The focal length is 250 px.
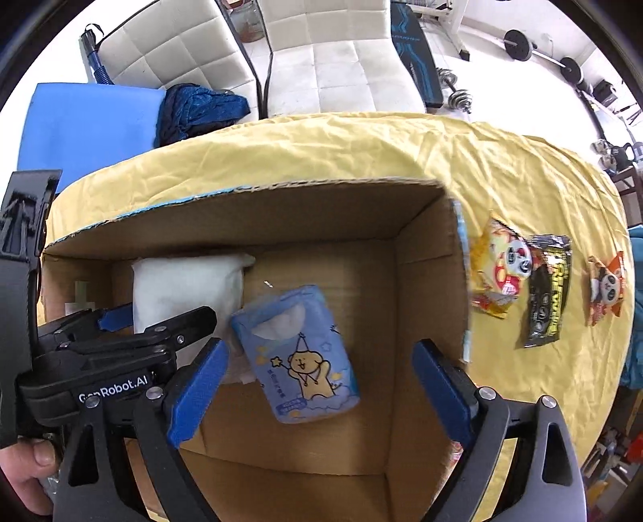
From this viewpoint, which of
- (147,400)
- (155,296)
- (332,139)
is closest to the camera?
(147,400)

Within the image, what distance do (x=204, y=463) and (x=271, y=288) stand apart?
0.723ft

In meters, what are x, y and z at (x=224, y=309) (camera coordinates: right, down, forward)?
(-0.068, 0.025, 0.165)

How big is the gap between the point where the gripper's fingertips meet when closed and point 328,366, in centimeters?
2.9

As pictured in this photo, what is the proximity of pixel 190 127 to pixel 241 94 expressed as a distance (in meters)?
0.177

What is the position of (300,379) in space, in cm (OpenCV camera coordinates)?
(-1.3, 6.8, 14.9)

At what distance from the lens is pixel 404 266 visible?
16.1 cm

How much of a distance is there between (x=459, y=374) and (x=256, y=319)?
11.9 cm

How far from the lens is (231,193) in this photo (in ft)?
0.305

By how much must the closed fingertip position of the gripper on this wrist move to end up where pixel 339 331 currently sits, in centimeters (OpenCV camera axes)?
(1.4, 0.9, 5.9)

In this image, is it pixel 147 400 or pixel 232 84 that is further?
pixel 232 84

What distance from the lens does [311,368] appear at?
0.149 metres

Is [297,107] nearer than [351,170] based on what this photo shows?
No

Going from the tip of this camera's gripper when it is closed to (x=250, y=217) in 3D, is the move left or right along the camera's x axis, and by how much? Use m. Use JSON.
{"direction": "left", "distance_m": 0.038}

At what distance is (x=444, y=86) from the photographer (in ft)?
2.749

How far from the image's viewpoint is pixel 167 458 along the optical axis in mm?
43

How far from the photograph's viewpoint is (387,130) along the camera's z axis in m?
0.184

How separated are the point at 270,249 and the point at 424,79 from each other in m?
1.158

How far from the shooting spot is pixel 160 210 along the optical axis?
9.9 cm

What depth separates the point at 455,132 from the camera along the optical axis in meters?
0.184

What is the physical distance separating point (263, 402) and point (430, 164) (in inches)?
9.87

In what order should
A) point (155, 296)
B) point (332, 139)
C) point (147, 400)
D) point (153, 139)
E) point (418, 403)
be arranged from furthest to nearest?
1. point (153, 139)
2. point (332, 139)
3. point (155, 296)
4. point (418, 403)
5. point (147, 400)

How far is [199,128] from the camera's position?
1.691 ft

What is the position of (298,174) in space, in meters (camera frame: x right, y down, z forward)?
(-0.016, -0.077, 0.182)

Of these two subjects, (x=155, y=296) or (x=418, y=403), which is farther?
(x=155, y=296)

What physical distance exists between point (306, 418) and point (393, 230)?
0.463 feet

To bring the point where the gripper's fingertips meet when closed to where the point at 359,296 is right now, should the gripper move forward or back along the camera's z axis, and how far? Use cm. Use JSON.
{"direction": "forward", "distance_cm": 5.7}
